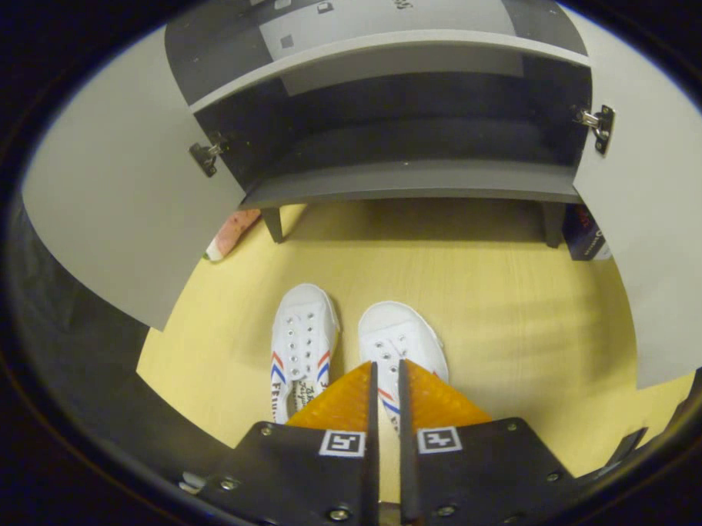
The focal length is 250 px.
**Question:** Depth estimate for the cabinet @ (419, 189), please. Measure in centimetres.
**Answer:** The range from the camera to the cabinet @ (419, 189) is 26.4 centimetres.

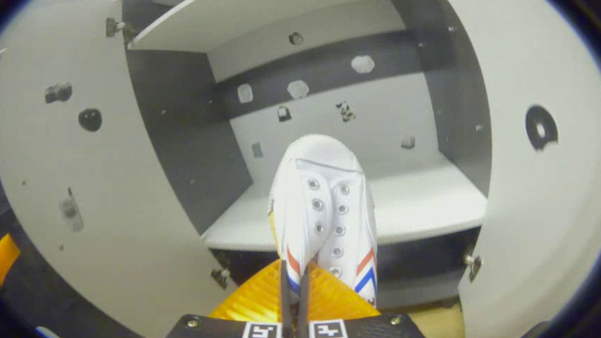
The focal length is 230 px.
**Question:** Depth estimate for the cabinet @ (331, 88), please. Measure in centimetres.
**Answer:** The range from the camera to the cabinet @ (331, 88) is 43.3 centimetres.

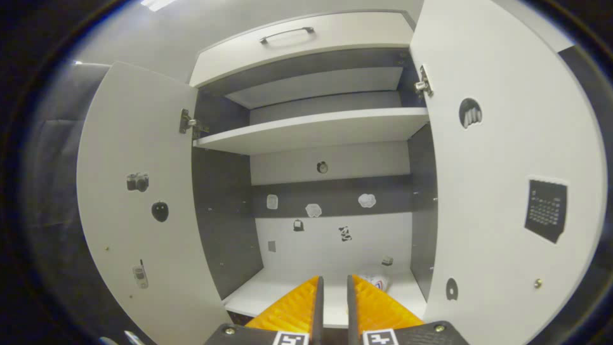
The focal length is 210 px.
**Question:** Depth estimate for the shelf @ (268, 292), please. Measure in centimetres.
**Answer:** The range from the camera to the shelf @ (268, 292) is 48.6 centimetres.

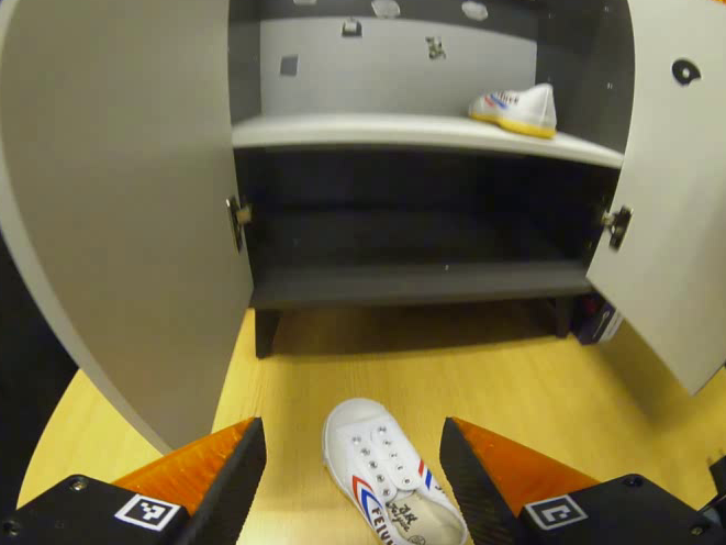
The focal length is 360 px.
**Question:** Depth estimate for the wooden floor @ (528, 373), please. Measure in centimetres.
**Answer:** The range from the camera to the wooden floor @ (528, 373) is 42.7 centimetres.

